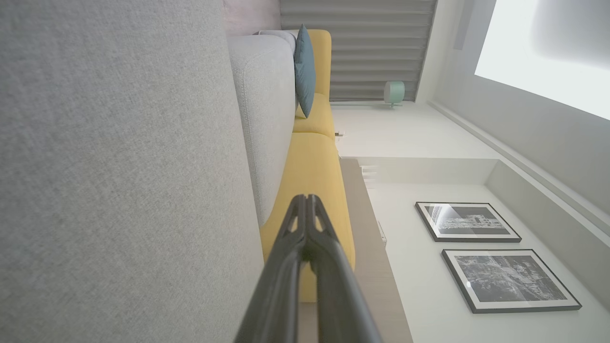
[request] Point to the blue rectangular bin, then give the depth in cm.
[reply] I can't spot any blue rectangular bin.
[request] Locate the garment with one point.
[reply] No garment in view, so I can't say.
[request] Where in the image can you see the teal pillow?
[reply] (303, 71)
